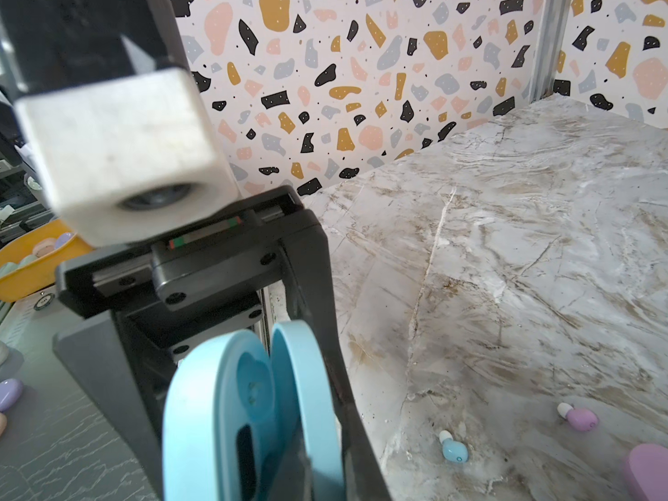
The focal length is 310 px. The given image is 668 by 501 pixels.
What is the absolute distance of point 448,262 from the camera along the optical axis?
17.29 inches

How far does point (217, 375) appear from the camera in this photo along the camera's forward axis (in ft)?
0.257

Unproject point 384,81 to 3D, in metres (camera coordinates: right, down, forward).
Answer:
(0.103, -0.327, 0.631)

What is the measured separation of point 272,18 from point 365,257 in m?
0.419

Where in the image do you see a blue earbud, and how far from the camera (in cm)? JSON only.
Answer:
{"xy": [454, 449], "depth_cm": 27.9}

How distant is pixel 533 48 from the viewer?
0.674 meters

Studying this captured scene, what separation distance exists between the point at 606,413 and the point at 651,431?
0.097 ft

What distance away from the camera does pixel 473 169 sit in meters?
0.570

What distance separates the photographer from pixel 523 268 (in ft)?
1.330

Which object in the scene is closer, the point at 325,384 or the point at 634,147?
the point at 325,384

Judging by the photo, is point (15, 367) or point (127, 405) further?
point (15, 367)

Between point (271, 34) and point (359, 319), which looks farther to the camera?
point (271, 34)

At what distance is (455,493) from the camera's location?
26.9 cm

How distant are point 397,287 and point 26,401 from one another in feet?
1.865

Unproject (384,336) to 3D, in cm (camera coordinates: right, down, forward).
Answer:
(6.3, 10.1, 38.7)

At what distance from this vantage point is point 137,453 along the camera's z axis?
99 mm

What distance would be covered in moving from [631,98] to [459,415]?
0.643 meters

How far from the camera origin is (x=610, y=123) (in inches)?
22.22
